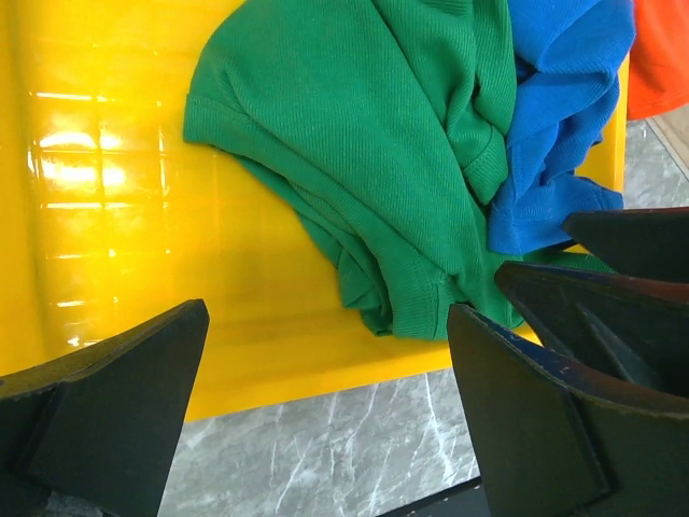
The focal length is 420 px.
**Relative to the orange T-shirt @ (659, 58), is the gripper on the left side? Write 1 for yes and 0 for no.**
1

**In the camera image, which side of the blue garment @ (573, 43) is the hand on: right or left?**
Left.

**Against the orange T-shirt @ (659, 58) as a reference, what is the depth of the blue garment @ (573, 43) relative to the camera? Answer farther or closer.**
Closer.

